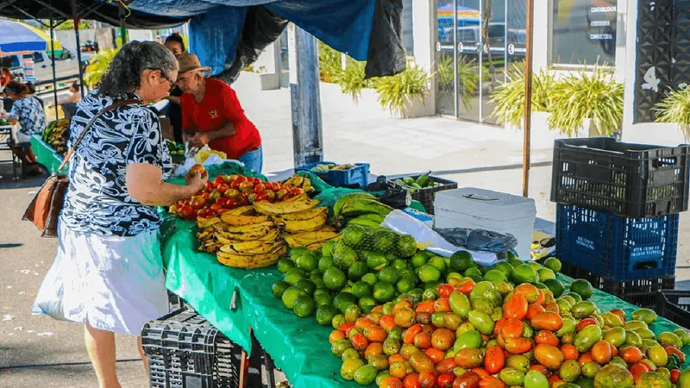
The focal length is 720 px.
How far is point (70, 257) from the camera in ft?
13.5

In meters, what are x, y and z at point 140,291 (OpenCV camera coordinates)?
(-1.20, 0.57, 4.19)

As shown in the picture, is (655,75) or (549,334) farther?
(655,75)

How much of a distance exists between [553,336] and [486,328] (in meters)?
0.23

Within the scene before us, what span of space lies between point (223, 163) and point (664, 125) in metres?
7.32

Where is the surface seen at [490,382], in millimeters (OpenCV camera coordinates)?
(465, 603, 2289)

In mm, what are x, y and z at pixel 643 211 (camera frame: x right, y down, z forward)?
(1825, 108, 4371)

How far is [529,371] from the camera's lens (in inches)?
91.2

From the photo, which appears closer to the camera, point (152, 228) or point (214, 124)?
point (152, 228)

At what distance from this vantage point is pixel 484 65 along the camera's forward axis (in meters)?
15.0

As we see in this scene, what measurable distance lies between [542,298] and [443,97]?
14060 millimetres

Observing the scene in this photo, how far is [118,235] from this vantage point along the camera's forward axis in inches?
158

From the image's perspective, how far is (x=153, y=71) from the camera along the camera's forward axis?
3.89 meters

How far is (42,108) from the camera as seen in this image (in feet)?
43.2

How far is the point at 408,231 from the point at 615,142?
84.5 inches

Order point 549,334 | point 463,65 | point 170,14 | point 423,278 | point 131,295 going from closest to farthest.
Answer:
1. point 549,334
2. point 423,278
3. point 131,295
4. point 170,14
5. point 463,65

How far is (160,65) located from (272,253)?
1.20 metres

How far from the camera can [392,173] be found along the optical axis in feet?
35.7

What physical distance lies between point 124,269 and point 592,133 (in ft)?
30.2

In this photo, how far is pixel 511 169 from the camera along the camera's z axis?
10852mm

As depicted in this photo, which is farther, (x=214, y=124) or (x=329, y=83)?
(x=329, y=83)

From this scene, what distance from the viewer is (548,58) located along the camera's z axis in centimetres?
1362

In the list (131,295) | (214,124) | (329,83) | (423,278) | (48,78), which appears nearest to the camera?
(423,278)
